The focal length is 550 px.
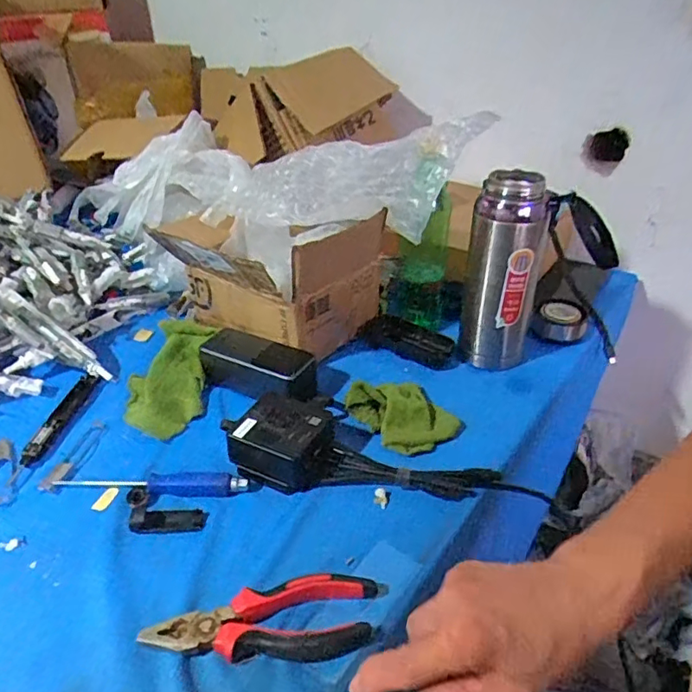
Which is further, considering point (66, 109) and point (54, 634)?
point (66, 109)

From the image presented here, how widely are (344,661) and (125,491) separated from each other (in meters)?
0.25

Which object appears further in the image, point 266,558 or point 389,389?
point 389,389

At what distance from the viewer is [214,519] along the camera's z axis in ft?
1.56

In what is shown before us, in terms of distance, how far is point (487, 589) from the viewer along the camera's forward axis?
33.3 cm

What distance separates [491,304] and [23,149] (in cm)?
79.6

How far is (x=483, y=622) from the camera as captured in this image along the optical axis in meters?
0.31

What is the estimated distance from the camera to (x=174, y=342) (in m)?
0.67

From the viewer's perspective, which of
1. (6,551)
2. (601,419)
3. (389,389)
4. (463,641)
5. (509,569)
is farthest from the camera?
(601,419)

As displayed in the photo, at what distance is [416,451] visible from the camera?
0.54 meters

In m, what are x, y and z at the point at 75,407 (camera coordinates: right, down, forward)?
(-0.293, 0.067, 0.600)

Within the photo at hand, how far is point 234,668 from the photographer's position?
0.37 m

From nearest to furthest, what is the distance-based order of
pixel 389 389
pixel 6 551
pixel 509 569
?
pixel 509 569 → pixel 6 551 → pixel 389 389

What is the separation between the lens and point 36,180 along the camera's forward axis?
0.92 meters

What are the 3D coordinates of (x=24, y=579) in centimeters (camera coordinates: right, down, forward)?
(-25.2, 18.4, 43.5)

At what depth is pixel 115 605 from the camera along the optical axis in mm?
413

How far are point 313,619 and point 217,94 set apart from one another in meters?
1.12

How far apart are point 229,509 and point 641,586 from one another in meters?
0.32

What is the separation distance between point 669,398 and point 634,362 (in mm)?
89

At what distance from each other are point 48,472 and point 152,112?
0.73m

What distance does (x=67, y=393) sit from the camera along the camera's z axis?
1.996 feet

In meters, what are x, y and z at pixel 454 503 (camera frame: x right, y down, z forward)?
(0.096, 0.139, 0.487)

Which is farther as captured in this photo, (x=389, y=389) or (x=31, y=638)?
(x=389, y=389)
